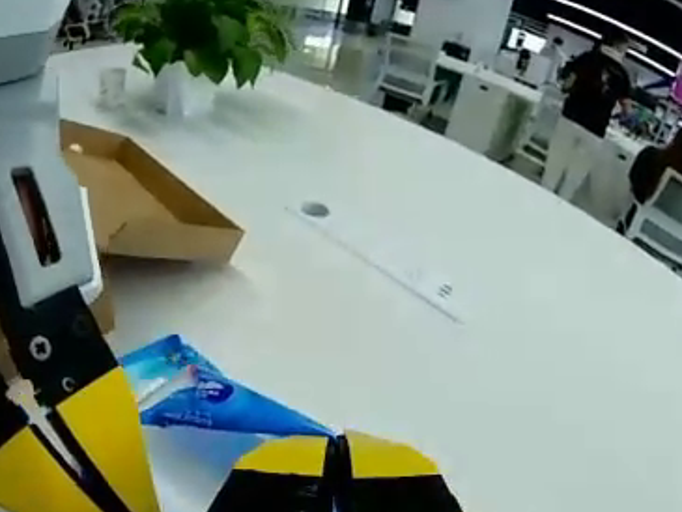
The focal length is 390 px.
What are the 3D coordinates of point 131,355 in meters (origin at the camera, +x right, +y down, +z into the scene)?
(-0.153, 0.075, 0.256)

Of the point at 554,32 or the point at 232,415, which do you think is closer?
the point at 232,415

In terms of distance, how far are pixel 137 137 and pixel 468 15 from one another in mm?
5336

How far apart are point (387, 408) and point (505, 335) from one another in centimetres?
18.6

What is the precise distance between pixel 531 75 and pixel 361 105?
180.14 inches

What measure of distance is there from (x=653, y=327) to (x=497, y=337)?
0.351 m

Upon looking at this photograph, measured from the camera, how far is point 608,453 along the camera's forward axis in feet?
0.991

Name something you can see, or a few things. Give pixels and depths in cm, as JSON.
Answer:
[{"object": "half-hidden blue packet", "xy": [210, 402], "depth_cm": 12.6}, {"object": "long white meeting table", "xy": [505, 329], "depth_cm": 43.2}, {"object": "potted plant", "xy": [202, 27], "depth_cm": 61.9}]

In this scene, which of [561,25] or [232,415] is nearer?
[232,415]

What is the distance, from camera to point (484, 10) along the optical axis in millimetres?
4338

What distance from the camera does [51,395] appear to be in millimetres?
70

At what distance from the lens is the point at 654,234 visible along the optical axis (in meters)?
1.824

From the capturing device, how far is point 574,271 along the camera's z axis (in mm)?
579

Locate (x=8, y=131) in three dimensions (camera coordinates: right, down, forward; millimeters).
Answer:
(-81, -30, 68)

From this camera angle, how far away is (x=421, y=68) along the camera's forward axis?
9.863ft

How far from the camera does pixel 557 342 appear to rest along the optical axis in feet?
1.410

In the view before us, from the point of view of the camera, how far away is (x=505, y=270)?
0.537 m

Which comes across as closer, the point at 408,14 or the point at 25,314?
the point at 25,314
